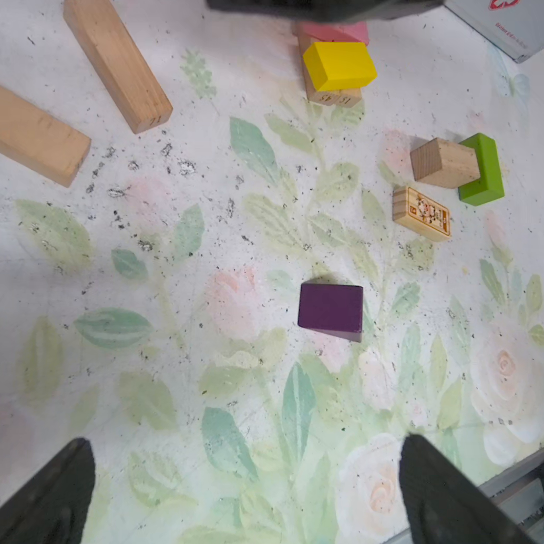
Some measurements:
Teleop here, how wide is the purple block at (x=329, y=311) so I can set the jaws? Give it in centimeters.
4.2 centimeters.
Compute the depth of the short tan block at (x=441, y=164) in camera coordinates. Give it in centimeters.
31.9 centimeters.
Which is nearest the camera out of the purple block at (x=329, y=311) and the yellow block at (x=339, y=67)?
The purple block.
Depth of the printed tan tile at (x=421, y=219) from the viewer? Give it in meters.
0.310 meters.
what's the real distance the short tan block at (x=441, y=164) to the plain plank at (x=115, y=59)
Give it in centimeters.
27.6 centimeters.
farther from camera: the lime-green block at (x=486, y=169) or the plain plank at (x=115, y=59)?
The lime-green block.
